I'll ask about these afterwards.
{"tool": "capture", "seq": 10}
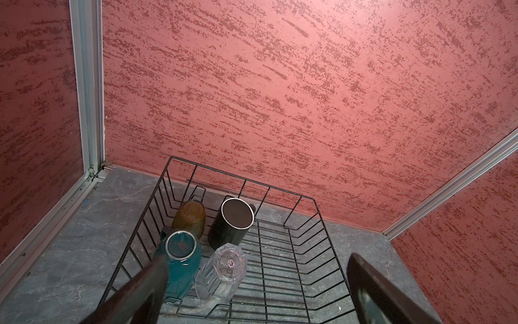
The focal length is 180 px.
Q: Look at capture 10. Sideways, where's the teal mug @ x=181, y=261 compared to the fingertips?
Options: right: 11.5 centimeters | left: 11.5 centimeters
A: left: 11.5 centimeters
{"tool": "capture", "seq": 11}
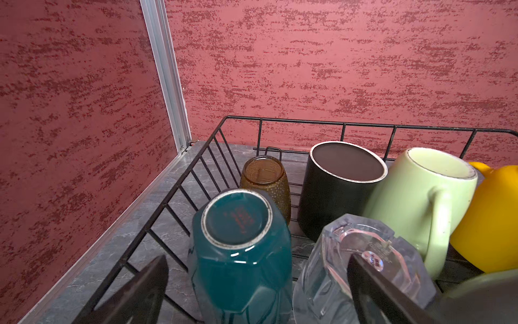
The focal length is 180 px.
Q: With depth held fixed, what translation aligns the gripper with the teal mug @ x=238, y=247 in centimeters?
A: Left: 1.1 centimeters, up: 0.1 centimeters
